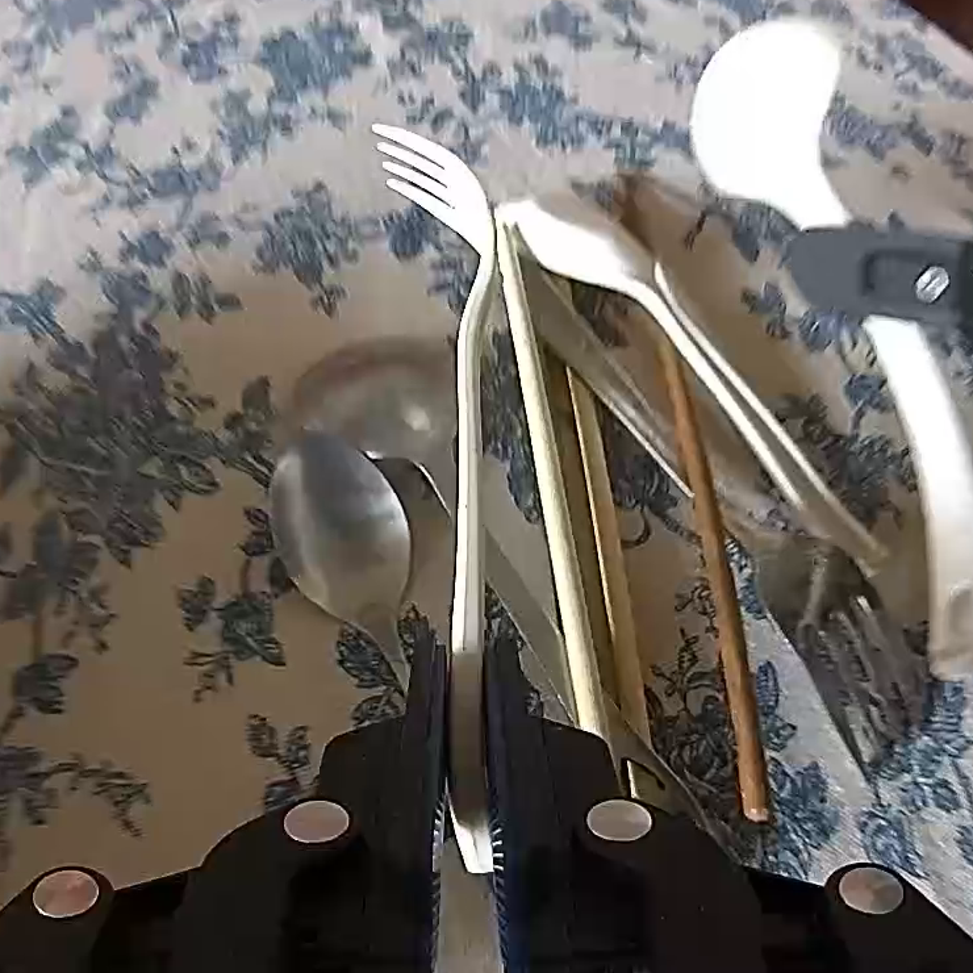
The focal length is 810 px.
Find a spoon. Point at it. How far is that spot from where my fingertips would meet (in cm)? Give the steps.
Where the fingertips would meet: at (464, 673), depth ≈ 13.1 cm
Spoon: at (338, 520), depth ≈ 18.1 cm
Forward = object depth - fingertip depth = 18.1 - 13.1 = 5.0 cm
Right of the fingertips ≈ -2.8 cm
Down from the fingertips ≈ -2.2 cm
Distance = sqrt(forward^2 + right^2 + down^2) = sqrt(5.0^2 + (-2.8)^2 + (-2.2)^2) = 6.1 cm
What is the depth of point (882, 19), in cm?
36.2
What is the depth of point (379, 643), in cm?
17.0
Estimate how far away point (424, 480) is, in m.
0.19
